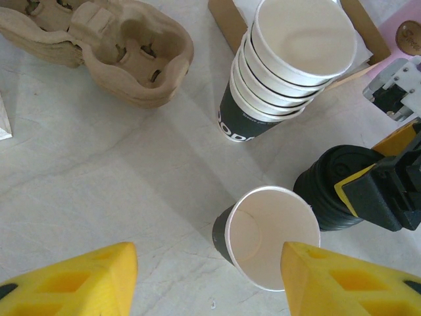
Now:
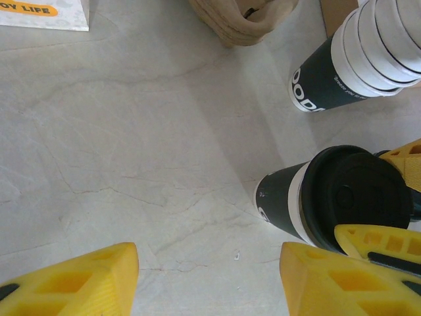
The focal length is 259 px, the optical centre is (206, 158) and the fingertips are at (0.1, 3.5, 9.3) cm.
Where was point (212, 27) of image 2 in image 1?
[123, 100]
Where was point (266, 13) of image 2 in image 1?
[165, 75]
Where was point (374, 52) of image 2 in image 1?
[258, 91]
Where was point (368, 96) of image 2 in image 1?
[278, 121]
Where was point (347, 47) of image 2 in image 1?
[239, 89]
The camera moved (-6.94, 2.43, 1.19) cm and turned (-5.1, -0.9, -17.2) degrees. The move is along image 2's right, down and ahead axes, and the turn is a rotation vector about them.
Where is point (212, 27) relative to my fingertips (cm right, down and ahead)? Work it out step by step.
Same point in image 1: (123, 100)
Lens distortion: small
Corrected for the turn = (123, 100) rotated by (5.1, 0.9, 17.2) degrees = (150, 54)
Shift in x = 150 - 212 = -62 px
Pixels from centre = 150 - 206 = -56 px
Depth = (focal length * move right - pixels from centre * move ahead) / shift = (259 * (-6.94) - (-56) * 1.19) / (-62) = (-1797.46 - (-66.64)) / (-62) = -1730.82 / (-62) = 27.9 cm
Right of the camera = (x - centre x) * depth / focal length = (212 - 206) * 27.9 / 259 = 0.6 cm
Down from the camera = (y - centre y) * depth / focal length = (27 - 158) * 27.9 / 259 = -14.1 cm
Offset = (right, down, depth) - fingertips = (0.6, -14.1, 27.9) - (0.1, 3.5, 9.3) = (0.5, -17.6, 18.6) cm
Between the fingers? no
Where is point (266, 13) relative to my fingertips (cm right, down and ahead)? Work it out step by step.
Same point in image 1: (165, 75)
Lens distortion: small
Corrected for the turn = (165, 75) rotated by (5.1, 0.9, 17.2) degrees = (198, 41)
Shift in x = 198 - 266 = -68 px
Pixels from centre = 198 - 206 = -8 px
Depth = (focal length * move right - pixels from centre * move ahead) / shift = (259 * (-6.94) - (-8) * 1.19) / (-68) = (-1797.46 - (-9.52)) / (-68) = -1787.94 / (-68) = 26.3 cm
Right of the camera ~ 6.2 cm
Down from the camera ~ -14.9 cm
Offset = (right, down, depth) - fingertips = (6.2, -14.9, 26.3) - (0.1, 3.5, 9.3) = (6.1, -18.4, 17.0) cm
Between the fingers? no
